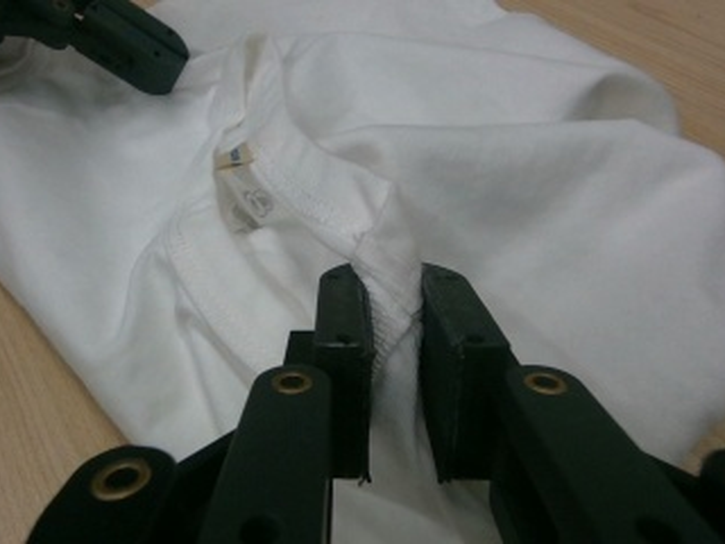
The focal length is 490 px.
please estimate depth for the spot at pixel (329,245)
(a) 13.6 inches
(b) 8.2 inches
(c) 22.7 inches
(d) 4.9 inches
d
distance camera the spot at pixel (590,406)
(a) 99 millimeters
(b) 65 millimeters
b
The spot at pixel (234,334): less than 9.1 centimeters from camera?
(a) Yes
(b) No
b
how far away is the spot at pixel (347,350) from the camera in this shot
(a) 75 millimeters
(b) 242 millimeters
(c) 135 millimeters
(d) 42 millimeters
a
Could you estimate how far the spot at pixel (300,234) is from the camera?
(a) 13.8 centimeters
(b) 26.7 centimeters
a
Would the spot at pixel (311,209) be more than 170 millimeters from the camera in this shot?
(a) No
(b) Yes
a
